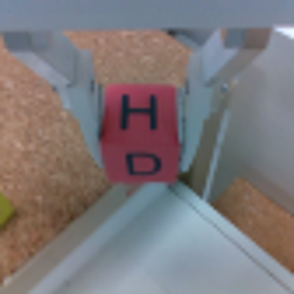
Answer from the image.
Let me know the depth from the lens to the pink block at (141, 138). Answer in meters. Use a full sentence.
Along the camera's viewing axis, the pink block at (141, 138) is 0.172 m out.
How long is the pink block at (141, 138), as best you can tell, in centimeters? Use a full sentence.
The object referred to as the pink block at (141, 138) is roughly 5.0 cm long.
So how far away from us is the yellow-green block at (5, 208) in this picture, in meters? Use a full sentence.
The distance from the camera to the yellow-green block at (5, 208) is 0.233 m.
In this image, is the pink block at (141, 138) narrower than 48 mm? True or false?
true
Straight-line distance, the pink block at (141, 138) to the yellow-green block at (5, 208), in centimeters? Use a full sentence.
The straight-line distance between the pink block at (141, 138) and the yellow-green block at (5, 208) is 11.5 cm.
